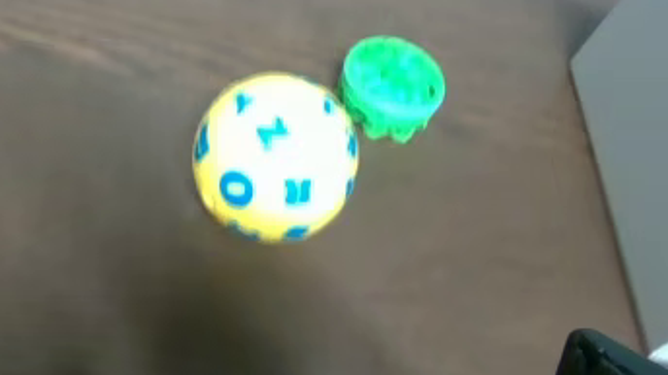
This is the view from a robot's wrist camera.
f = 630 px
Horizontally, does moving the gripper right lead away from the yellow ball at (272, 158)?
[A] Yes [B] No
B
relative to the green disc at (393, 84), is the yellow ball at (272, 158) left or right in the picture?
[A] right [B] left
B
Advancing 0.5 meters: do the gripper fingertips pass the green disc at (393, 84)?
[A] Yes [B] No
A
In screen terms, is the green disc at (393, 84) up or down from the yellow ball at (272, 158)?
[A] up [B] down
A
